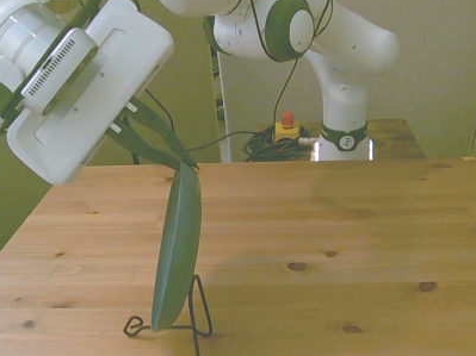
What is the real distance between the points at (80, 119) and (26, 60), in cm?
7.1
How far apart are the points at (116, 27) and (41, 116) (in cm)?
11.8
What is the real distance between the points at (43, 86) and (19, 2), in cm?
7.9
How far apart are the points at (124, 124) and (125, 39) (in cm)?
8.5
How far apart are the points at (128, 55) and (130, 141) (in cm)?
8.7
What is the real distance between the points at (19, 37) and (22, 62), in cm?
2.3
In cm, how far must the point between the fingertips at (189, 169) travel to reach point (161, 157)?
3.3
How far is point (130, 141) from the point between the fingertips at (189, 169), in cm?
6.8
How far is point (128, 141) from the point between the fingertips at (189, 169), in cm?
7.0
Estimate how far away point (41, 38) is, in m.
0.445
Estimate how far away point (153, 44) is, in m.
0.480
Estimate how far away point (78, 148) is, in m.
0.481
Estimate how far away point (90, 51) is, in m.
0.476
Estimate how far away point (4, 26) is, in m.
0.438
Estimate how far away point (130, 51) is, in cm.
47.8
